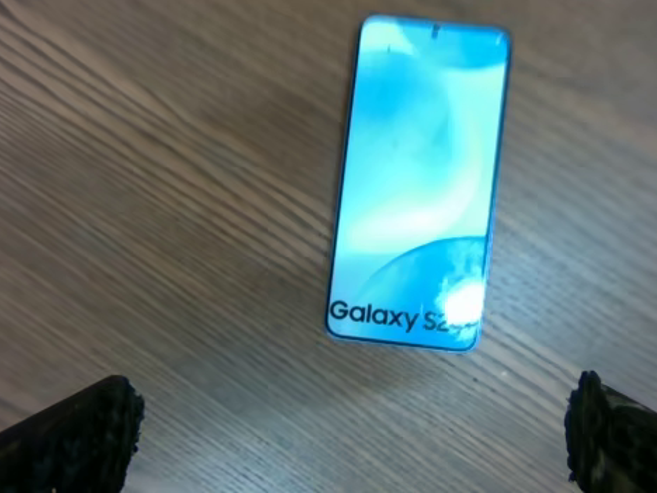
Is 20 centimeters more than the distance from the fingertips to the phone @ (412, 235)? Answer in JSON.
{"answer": true}
